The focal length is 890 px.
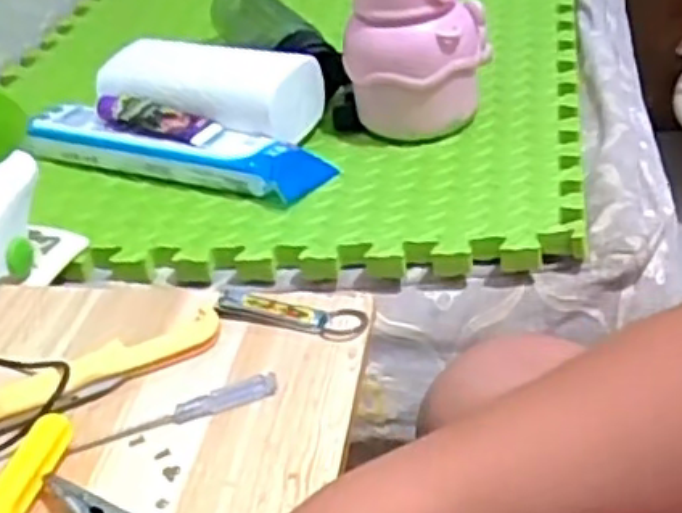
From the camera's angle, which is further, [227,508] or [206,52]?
[206,52]

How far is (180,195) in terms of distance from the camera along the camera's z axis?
0.76 meters

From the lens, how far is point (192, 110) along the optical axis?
822 millimetres

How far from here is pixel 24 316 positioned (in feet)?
1.92

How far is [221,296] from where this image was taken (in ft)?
1.86

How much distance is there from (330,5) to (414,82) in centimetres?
42.9

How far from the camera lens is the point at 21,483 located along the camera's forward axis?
1.454ft

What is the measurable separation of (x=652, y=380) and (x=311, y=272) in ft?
1.30

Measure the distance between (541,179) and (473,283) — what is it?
4.73 inches

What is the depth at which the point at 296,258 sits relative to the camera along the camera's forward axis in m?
0.66

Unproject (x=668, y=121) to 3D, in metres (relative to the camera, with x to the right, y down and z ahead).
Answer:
(0.648, -0.269, 1.734)

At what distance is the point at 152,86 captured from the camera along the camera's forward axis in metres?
0.83

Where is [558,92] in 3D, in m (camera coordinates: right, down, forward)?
(0.203, -0.153, 0.828)

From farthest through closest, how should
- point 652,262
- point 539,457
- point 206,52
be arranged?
point 206,52 → point 652,262 → point 539,457

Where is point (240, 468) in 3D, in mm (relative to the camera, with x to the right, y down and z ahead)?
(-51, 108, 457)

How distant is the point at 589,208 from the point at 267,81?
312mm

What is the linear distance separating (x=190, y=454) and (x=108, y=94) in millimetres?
450

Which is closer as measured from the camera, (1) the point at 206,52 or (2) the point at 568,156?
(2) the point at 568,156

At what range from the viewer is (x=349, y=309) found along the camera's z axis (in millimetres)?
558

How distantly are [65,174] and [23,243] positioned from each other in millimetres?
178

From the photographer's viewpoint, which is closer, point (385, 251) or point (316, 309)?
point (316, 309)

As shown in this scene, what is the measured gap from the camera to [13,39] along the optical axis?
106.6 centimetres

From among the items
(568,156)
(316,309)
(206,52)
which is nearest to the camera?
(316,309)
